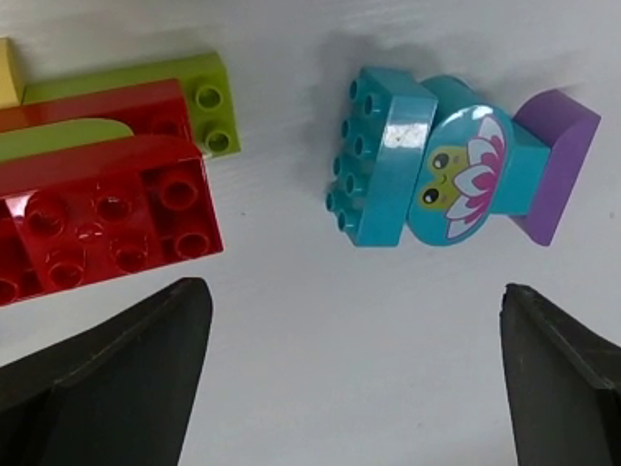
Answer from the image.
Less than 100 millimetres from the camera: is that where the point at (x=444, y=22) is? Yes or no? No.
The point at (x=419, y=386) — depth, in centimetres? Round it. 36 centimetres.
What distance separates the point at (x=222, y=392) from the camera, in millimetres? 317 millimetres.
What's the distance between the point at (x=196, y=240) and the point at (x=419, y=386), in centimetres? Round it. 22 centimetres.
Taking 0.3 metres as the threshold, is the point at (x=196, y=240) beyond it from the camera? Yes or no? No.
